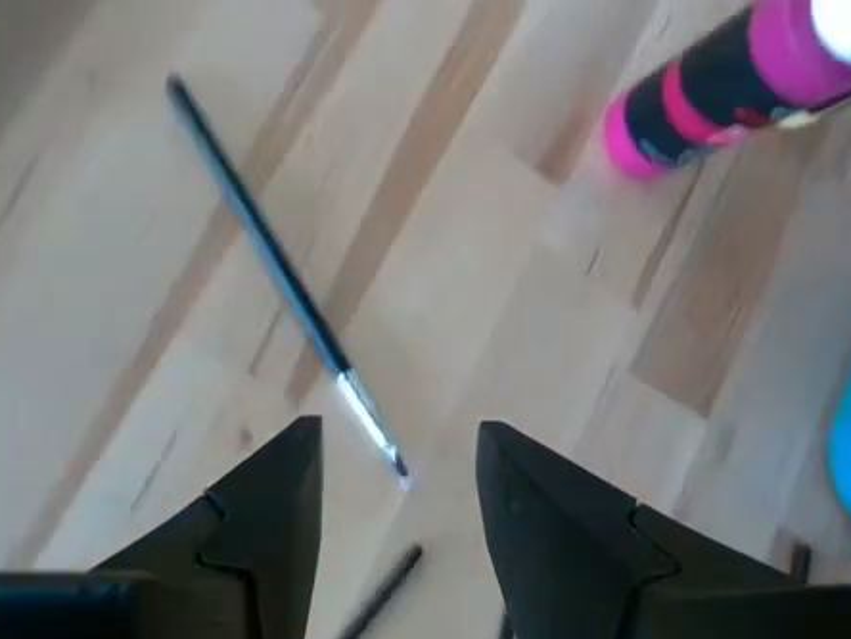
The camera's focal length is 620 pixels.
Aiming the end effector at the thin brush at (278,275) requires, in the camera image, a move up.
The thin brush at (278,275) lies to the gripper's left.
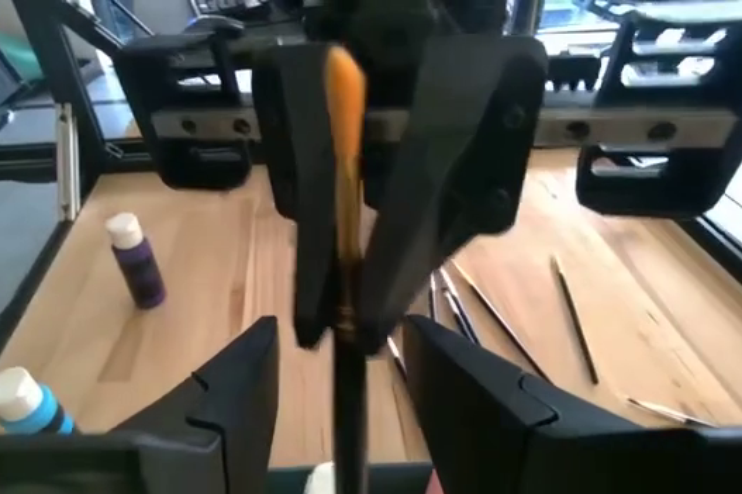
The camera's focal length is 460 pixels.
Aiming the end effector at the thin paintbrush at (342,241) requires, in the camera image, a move up.
